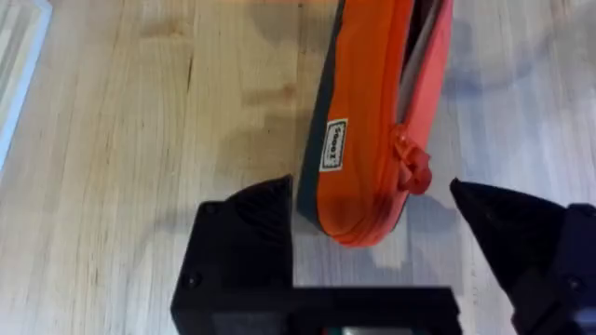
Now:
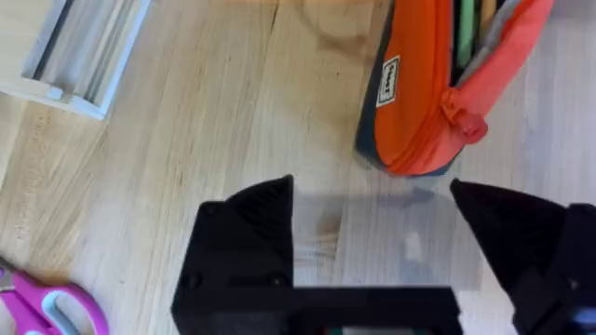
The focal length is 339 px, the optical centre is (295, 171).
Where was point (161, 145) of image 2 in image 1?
[67, 239]
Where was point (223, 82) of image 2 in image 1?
[137, 153]
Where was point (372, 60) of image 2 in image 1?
[308, 113]
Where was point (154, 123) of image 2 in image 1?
[54, 212]
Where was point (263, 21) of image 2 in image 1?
[177, 79]
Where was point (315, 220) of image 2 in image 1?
hidden
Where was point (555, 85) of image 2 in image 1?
[486, 122]
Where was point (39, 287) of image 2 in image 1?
out of view
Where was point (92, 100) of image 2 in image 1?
out of view
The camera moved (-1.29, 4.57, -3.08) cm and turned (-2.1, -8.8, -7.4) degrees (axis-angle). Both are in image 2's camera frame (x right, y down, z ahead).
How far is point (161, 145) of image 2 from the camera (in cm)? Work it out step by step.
Same point in image 1: (67, 239)
Lens distortion: small
Without the rotation = (67, 239) rotated by (2.1, 8.8, 7.4) degrees = (132, 197)
Shift in y = 197 - 145 = 52 px
Pixels from centre = 197 - 171 = 26 px
Depth = (focal length · move down - pixels from centre · move ahead) / shift = (339 · 4.57 - 26 · (-3.08)) / 52 = (1549.23 - (-80.08)) / 52 = 1629.31 / 52 = 31.3 cm
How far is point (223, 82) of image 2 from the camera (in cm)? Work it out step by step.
Same point in image 1: (137, 153)
Lens distortion: small
Without the rotation = (137, 153) rotated by (2.1, 8.8, 7.4) degrees = (200, 126)
Shift in y = 126 - 82 = 44 px
Pixels from centre = 126 - 171 = -45 px
Depth = (focal length · move down - pixels from centre · move ahead) / shift = (339 · 4.57 - (-45) · (-3.08)) / 44 = (1549.23 - 138.6) / 44 = 1410.63 / 44 = 32.1 cm
